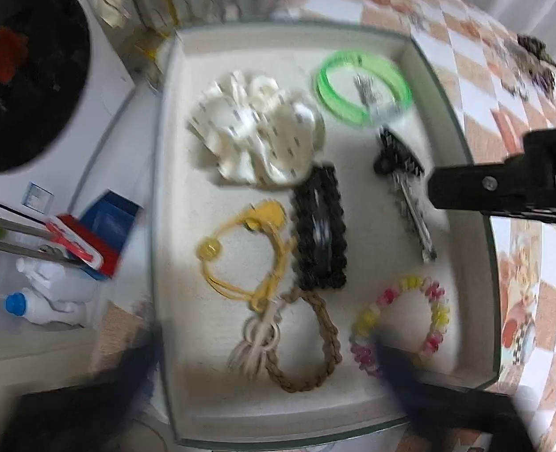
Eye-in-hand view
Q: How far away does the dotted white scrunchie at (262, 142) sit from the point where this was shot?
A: Roughly 6 inches.
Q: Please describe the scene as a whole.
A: A pale, shallow tray containing several small accessories, including a scrunchie, a beaded loop and a braided loop, rests on a patterned surface. To the left are a large dark round object and assorted items, among them a white bottle with a blue cap. Dark, blurred shapes appear along the lower edge, and a black bar extends in from the right.
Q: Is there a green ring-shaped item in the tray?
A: Yes, a bright green ring-shaped item lies in the tray.
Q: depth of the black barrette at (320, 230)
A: Roughly 6 inches.
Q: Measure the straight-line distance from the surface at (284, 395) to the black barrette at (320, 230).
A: Roughly 4 inches.
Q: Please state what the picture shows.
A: The picture shows a pale tray holding an assortment of hair accessories and bracelet-like items, viewed from above.
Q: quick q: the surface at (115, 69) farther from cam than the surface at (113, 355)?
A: Yes.
